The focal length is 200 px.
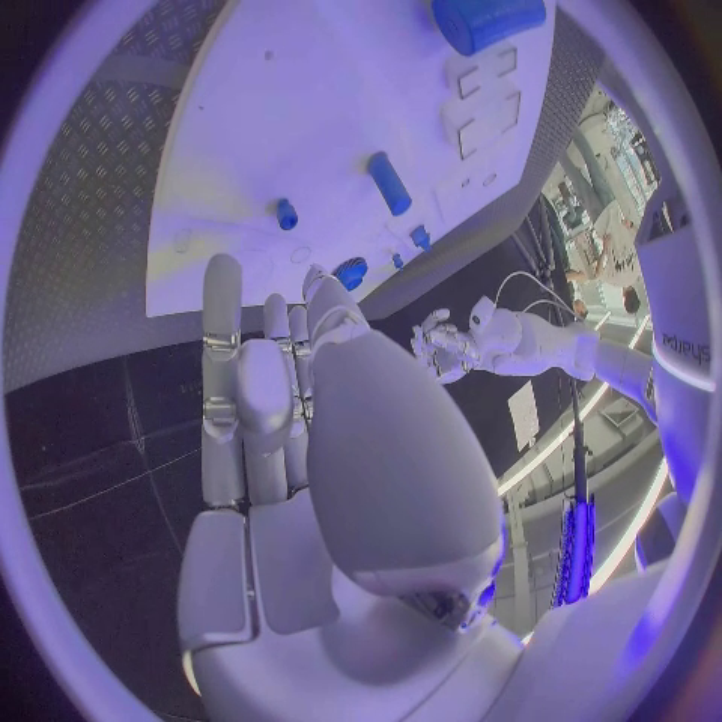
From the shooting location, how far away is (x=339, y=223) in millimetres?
190

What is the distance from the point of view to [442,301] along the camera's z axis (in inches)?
29.48

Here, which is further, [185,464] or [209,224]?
[185,464]

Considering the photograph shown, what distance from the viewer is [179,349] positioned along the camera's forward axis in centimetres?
56.9

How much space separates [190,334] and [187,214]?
0.549 ft

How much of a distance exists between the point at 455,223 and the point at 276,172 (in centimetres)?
30.5

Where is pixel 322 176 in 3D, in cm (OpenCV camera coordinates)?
(-2.4, -11.2, 13.0)

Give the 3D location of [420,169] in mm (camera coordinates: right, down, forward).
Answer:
(64, -148, 159)

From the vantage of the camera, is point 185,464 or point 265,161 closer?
point 265,161

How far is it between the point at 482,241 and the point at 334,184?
0.515m

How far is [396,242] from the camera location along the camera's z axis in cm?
27.6

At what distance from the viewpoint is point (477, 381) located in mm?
986

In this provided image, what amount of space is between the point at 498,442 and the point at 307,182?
1296 millimetres

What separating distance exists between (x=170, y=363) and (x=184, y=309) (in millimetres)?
591

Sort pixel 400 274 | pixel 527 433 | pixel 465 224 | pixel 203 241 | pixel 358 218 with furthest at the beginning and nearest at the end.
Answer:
pixel 527 433 > pixel 400 274 > pixel 465 224 > pixel 358 218 > pixel 203 241

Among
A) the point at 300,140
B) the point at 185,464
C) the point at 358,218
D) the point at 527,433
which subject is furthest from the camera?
the point at 527,433

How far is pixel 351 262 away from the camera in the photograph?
0.266 meters

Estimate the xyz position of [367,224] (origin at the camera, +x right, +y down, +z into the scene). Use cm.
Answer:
(1.5, -12.3, 21.3)

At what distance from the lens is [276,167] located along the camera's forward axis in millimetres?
106

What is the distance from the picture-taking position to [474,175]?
0.185m

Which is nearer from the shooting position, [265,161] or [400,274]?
[265,161]

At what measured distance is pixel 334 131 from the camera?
100 millimetres

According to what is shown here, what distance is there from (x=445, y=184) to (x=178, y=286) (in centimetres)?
29.4
